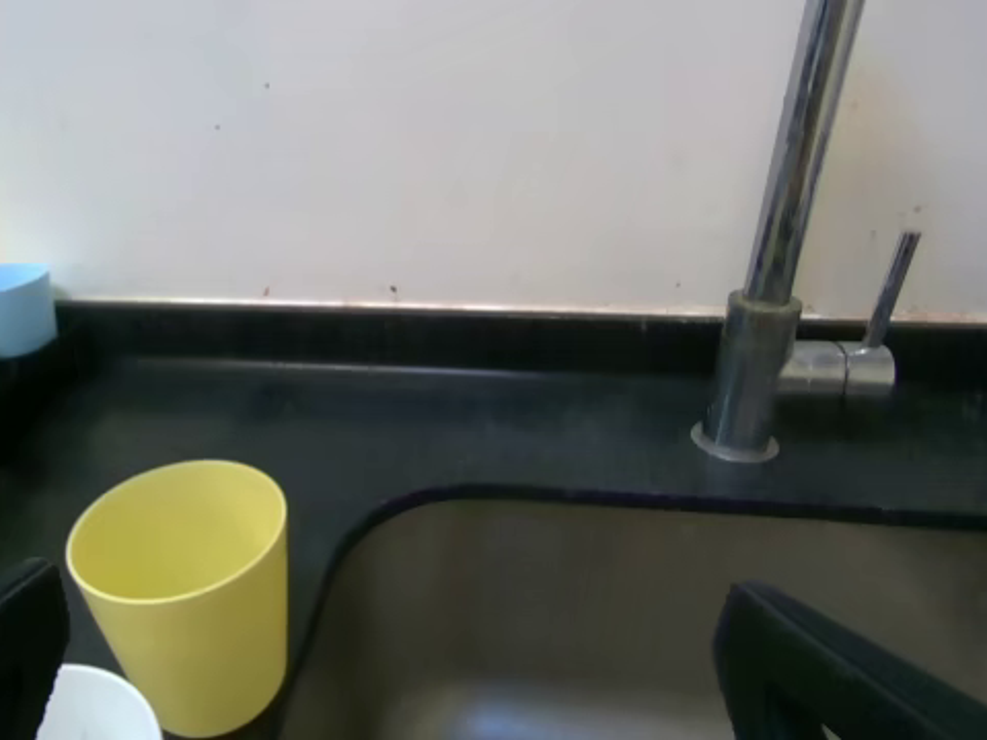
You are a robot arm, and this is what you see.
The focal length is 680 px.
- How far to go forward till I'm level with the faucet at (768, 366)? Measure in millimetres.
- Roughly 273 mm.
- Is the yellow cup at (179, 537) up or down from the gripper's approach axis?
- Down.
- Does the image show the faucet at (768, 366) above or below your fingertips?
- Above.
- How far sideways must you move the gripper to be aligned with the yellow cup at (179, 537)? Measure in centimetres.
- 9.0 cm to the left.
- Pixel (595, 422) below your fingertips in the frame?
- No.
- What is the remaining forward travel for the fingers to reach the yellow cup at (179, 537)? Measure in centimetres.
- Approximately 13.6 cm.
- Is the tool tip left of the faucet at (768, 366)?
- Yes
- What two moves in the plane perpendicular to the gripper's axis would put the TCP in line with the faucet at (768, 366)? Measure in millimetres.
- 206 mm to the right / 100 mm down.
